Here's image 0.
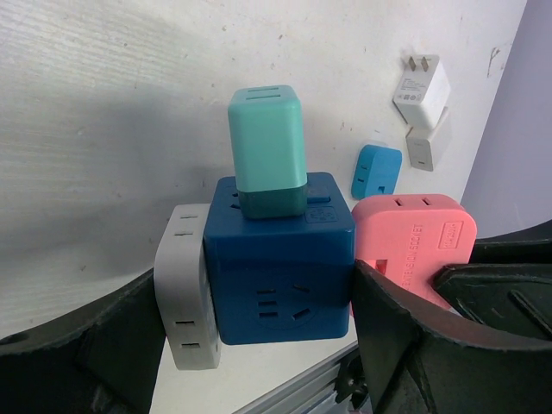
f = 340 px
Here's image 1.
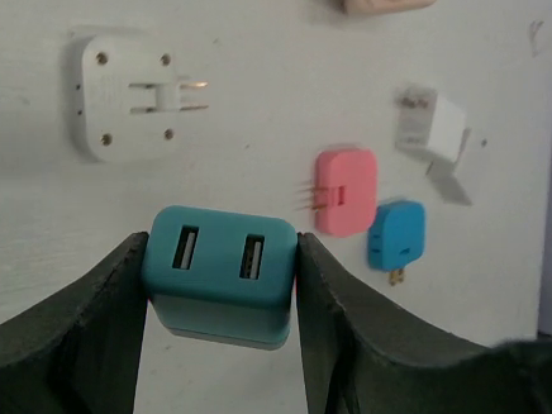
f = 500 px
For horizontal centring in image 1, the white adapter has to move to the right.
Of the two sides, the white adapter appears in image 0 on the left.
